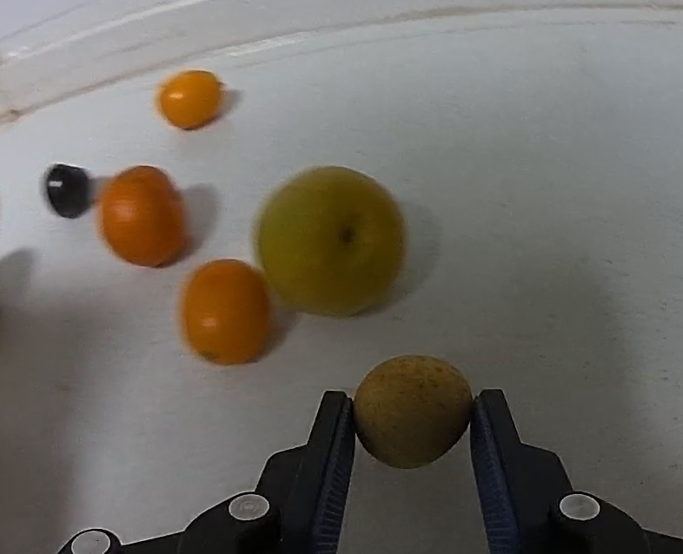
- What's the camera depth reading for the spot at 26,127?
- 34.4 cm.
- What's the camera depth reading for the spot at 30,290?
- 22.4 cm.
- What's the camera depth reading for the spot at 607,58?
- 27.3 cm.
